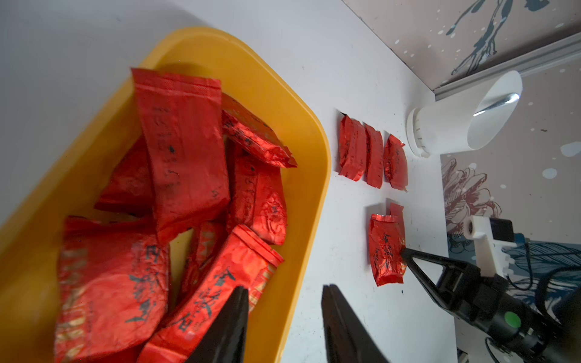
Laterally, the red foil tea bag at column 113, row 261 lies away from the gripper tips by 0.107 m to the left.
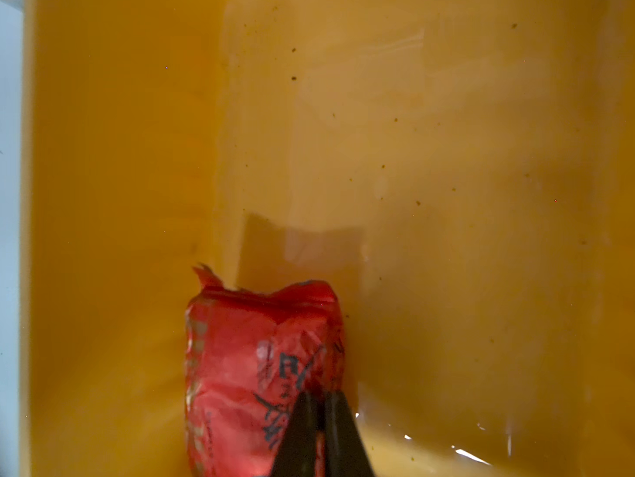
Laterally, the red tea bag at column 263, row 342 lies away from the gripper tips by 0.019 m to the left.
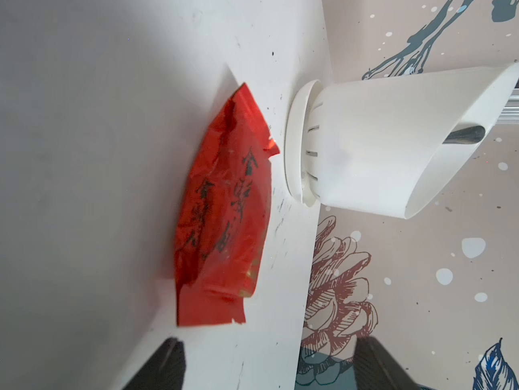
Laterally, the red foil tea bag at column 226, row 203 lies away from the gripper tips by 0.019 m to the left.
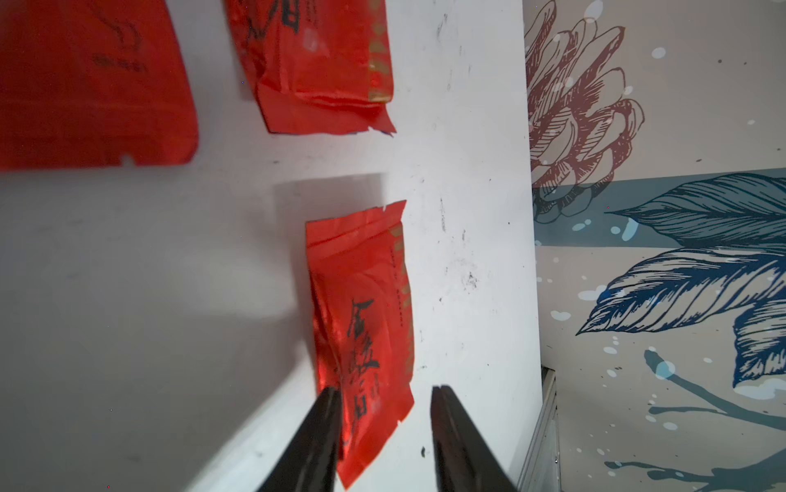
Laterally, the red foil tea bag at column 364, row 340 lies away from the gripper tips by 0.010 m to the left.
